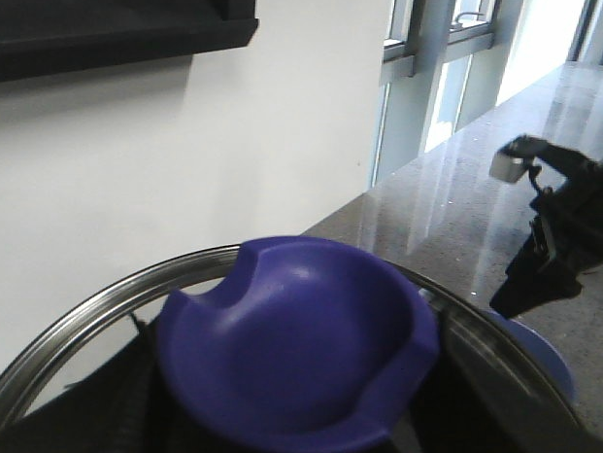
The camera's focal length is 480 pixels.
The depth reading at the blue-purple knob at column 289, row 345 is 10.8 centimetres.
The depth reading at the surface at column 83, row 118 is 37.2 centimetres.
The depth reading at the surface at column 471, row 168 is 94.9 centimetres.
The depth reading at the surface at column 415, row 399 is 10.4 centimetres.
